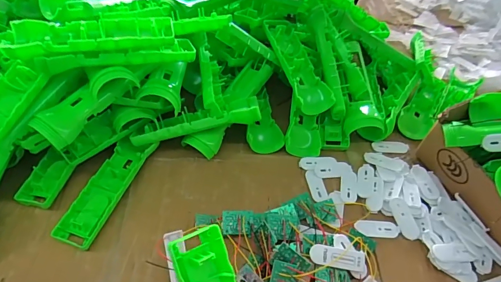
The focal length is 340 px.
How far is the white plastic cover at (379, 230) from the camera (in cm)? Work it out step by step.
Edges: (354, 227), (400, 230)
True span ≈ 5.3 cm
Apparent span = √((400 - 354)² + (230 - 227)²) = 46 px
Depth = focal length · true span / apparent span = 340 · 5.3 / 46 = 39.2 cm
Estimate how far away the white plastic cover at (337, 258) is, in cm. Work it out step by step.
Edges: (309, 253), (365, 262)
True span ≈ 5.9 cm
Apparent span = √((365 - 309)² + (262 - 253)²) = 57 px
Depth = focal length · true span / apparent span = 340 · 5.9 / 57 = 35.2 cm
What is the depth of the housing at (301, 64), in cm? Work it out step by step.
Edges: (277, 23), (322, 113)
True span ≈ 13.7 cm
Apparent span = √((322 - 277)² + (113 - 23)²) = 101 px
Depth = focal length · true span / apparent span = 340 · 13.7 / 101 = 46.1 cm
